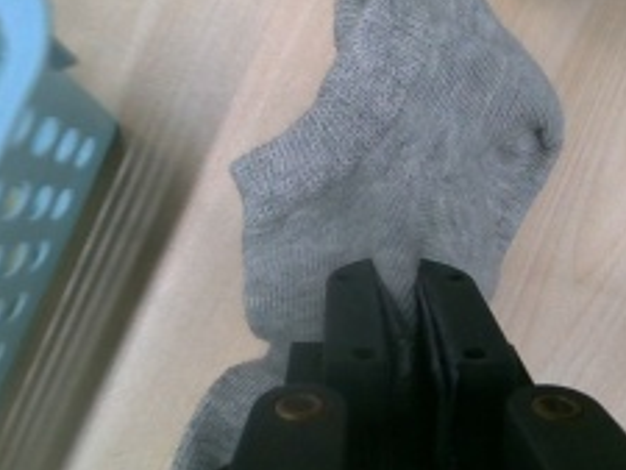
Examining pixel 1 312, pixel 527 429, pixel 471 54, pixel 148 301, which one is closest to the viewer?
pixel 527 429

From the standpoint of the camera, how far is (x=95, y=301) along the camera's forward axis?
18.4 centimetres

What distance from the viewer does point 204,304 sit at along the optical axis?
18.7 cm

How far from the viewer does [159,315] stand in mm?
186

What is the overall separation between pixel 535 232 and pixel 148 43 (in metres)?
0.133

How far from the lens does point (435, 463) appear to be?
0.272 feet

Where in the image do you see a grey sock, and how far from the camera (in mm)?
(402,159), 123 mm

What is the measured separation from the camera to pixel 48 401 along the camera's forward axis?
18.4 centimetres

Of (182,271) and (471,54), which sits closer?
(471,54)

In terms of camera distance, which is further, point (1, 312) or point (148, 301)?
point (148, 301)

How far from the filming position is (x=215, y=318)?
7.35 inches

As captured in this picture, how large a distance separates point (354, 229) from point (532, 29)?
11.4 cm

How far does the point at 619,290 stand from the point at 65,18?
192 mm

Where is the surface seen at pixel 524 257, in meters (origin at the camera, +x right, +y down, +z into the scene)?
(0.069, 0.007, 0.194)

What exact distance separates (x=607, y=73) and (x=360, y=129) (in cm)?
11.9

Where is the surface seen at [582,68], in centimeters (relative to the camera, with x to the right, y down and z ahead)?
(8.7, -5.4, 19.4)

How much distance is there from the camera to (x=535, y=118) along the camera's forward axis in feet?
0.422

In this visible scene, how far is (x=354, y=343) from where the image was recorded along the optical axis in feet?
0.274
